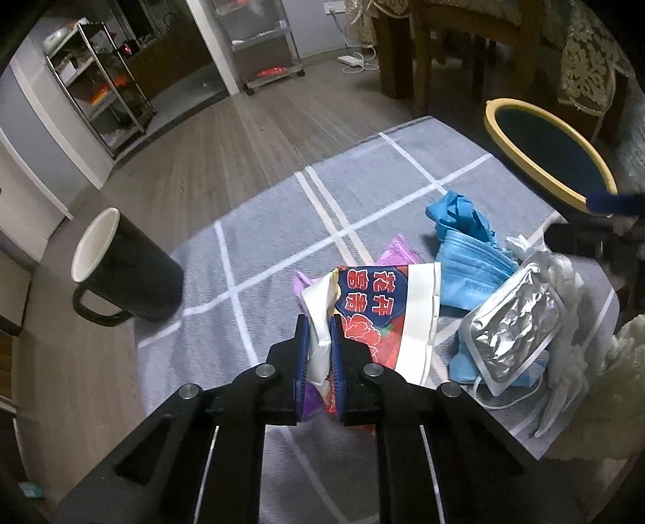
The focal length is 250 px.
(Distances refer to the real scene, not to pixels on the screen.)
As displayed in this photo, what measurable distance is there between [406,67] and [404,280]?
0.936 metres

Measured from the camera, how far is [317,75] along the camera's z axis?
3.467 feet

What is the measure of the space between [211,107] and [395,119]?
111.5 cm

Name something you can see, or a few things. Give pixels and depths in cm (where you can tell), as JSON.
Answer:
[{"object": "black mug", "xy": [121, 270], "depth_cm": 16.7}, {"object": "bin", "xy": [548, 149]}, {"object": "blue face mask", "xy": [468, 270], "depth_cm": 16.2}, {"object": "crumpled blue glove", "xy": [460, 212], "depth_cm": 17.4}, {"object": "purple wrapper", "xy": [397, 252], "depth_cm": 21.5}, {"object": "silver foil pouch", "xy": [512, 315], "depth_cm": 13.0}]

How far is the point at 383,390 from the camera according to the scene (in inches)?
2.54

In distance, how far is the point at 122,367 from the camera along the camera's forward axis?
477 mm

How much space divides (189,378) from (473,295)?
261mm

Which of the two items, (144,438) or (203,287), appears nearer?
(144,438)

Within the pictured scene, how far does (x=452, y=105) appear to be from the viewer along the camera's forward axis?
0.714 m

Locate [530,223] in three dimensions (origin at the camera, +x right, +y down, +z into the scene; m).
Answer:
(0.232, -0.045, 0.197)

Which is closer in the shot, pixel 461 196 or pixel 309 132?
pixel 461 196

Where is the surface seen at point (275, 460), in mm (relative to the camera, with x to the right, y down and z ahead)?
(-35, 158, 151)

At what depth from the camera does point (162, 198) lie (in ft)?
2.572

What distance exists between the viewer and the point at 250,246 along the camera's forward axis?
0.846ft

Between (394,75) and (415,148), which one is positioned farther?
(394,75)

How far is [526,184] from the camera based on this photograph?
21.8 cm

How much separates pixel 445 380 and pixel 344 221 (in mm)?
177

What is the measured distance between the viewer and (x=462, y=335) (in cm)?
14.6
